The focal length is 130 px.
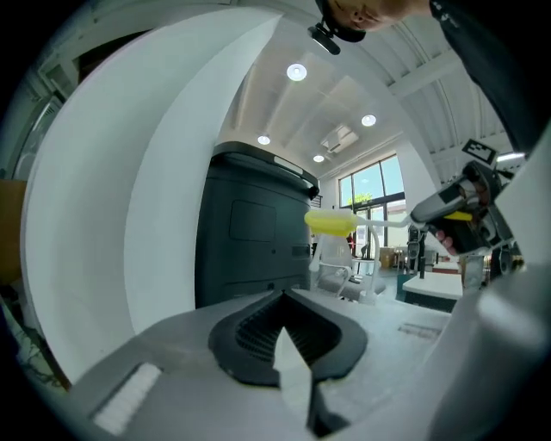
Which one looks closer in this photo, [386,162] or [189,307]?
[189,307]

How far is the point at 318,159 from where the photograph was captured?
587.6 cm

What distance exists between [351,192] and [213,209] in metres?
6.54

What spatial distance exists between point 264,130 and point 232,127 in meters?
1.45

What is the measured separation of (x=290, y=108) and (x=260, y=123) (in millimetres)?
1446

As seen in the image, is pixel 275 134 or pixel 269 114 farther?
pixel 275 134

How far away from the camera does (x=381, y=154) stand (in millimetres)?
3964

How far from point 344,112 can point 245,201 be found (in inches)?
220.38

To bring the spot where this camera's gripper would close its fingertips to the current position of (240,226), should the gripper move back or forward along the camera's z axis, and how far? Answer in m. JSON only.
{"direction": "forward", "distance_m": 0.271}

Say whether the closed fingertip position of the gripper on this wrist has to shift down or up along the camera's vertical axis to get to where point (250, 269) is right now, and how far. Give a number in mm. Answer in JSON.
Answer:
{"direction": "down", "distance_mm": 85}

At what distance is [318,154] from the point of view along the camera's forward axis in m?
5.79

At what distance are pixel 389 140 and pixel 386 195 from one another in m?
2.09

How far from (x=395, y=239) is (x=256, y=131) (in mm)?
7105

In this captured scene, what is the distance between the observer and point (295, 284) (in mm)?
496

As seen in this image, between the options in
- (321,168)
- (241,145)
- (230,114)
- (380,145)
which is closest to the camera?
(241,145)

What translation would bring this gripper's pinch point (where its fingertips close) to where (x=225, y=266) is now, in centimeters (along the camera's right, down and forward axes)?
(-16.1, 6.7, 23.9)

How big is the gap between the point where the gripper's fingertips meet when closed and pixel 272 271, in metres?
0.34

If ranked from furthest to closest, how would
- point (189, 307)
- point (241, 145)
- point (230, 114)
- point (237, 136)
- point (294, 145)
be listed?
point (294, 145)
point (237, 136)
point (230, 114)
point (241, 145)
point (189, 307)

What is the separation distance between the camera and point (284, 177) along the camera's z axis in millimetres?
494

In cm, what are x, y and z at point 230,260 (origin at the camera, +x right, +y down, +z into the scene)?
(-14.2, 10.4, 35.6)

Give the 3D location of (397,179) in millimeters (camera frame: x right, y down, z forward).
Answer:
(4363, -1680, 3696)

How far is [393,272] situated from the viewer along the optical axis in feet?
9.42

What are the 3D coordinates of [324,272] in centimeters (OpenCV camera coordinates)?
(35.7, 38.3, 97.7)

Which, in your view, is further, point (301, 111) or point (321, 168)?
point (321, 168)

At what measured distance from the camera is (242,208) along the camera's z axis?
388mm

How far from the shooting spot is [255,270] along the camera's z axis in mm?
394

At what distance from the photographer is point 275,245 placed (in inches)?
17.58
